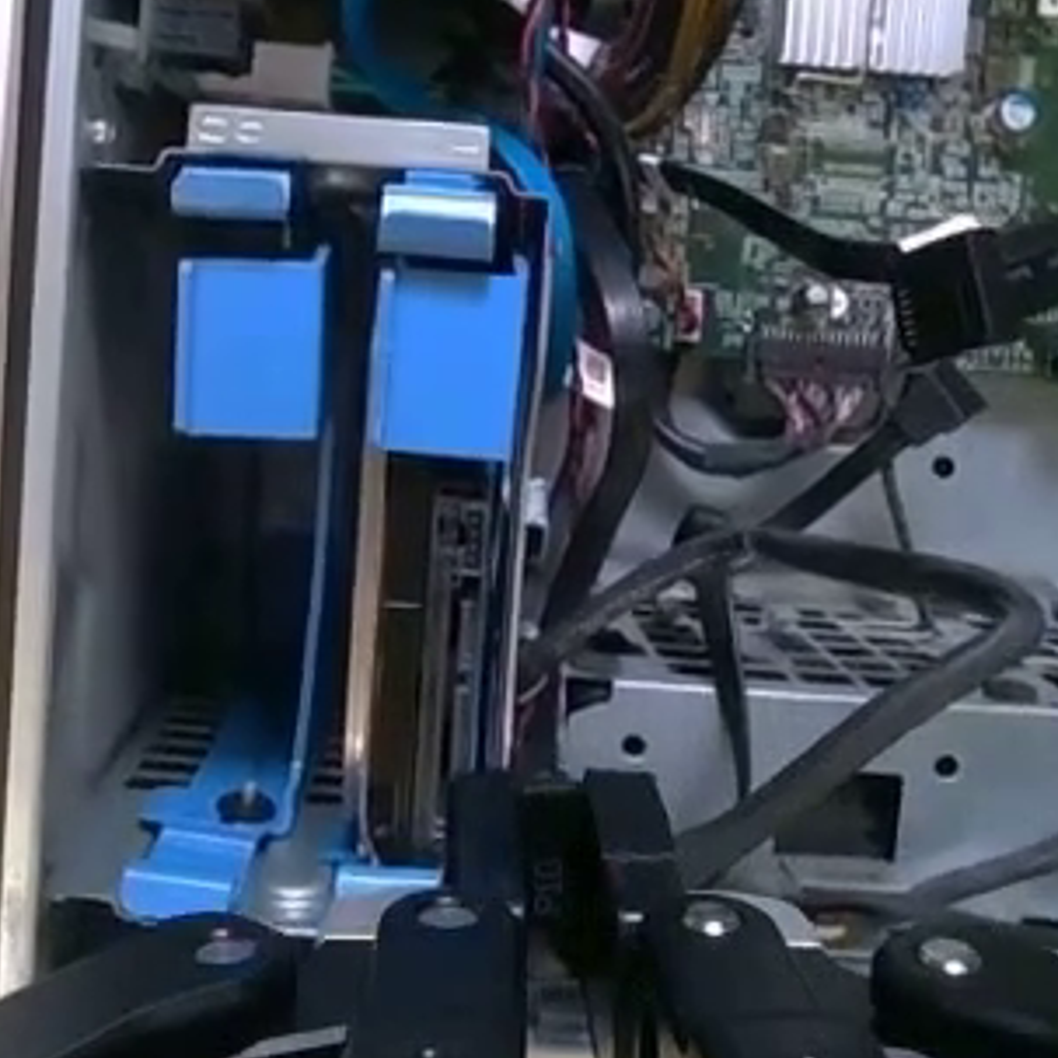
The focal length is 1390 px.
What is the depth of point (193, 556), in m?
0.319
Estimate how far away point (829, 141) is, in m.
0.335
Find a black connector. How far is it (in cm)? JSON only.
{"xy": [951, 277], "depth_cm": 16.1}
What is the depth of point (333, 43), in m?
0.265
